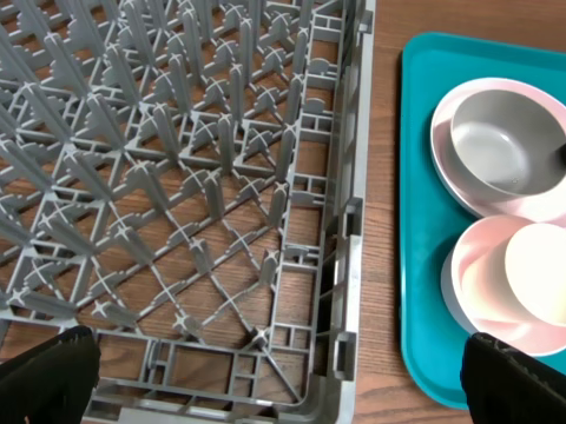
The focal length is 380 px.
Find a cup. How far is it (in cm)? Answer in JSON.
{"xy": [533, 282], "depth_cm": 27.8}
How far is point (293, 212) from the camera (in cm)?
37.3
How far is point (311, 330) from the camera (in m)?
0.33
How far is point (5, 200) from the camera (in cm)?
32.5
